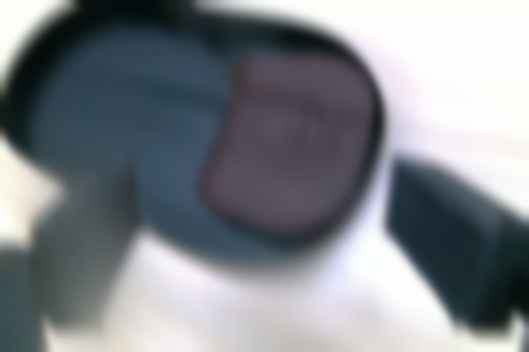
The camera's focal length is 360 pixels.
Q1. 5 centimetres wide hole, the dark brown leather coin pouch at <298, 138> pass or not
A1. no

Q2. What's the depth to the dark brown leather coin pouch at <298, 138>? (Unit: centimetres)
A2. 19.3 centimetres, roughly.

